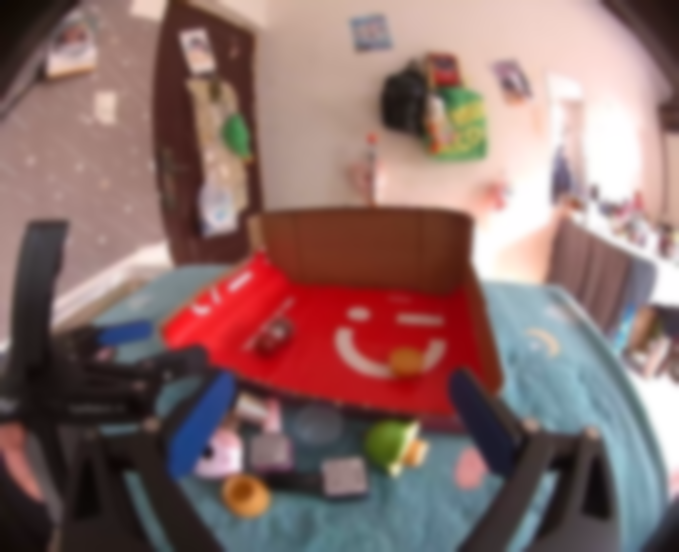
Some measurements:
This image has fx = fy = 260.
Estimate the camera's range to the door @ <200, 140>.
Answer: It's roughly 89 centimetres from the lens.
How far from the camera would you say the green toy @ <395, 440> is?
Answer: 16 centimetres, roughly.
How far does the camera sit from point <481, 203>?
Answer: Point <481, 203> sits about 121 centimetres away.
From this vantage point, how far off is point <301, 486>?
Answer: Maybe 15 centimetres.
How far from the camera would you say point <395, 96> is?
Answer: 89 centimetres.
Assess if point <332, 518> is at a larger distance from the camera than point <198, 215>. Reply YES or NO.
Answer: NO
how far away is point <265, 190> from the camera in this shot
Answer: Looks like 151 centimetres.
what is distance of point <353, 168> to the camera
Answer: Close to 130 centimetres.
